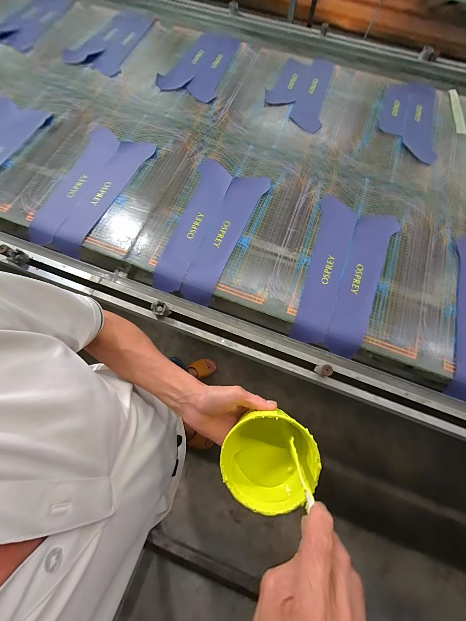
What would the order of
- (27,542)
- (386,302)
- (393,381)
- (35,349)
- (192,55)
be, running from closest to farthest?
(27,542) < (35,349) < (393,381) < (386,302) < (192,55)

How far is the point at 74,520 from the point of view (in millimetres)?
172

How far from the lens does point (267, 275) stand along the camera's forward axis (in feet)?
1.925

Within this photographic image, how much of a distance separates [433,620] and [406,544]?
0.770ft

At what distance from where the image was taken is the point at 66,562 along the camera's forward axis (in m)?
0.163

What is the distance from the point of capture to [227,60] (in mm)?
803

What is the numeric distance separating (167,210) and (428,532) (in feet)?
5.315

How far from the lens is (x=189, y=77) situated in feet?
2.478

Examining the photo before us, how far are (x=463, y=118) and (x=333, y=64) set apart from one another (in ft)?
1.515

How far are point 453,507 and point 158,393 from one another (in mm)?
1511

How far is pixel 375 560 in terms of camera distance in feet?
3.127

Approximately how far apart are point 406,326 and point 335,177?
1.532ft

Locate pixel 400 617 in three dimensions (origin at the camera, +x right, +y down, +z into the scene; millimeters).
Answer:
(666, 1220, 912)

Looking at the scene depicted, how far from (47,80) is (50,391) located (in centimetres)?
124.2

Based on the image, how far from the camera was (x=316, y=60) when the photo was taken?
0.775 meters

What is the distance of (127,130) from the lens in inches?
29.57

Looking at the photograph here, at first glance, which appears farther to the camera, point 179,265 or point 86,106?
point 86,106

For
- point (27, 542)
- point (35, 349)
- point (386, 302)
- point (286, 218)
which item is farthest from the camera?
point (286, 218)

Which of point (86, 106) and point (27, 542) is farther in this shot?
point (86, 106)

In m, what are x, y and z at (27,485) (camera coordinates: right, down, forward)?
(-0.132, 0.113, 0.150)

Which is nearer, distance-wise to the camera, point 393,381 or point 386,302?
point 393,381

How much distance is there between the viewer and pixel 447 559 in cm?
93.6

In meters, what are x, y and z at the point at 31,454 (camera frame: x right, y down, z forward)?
(-0.136, 0.097, 0.157)
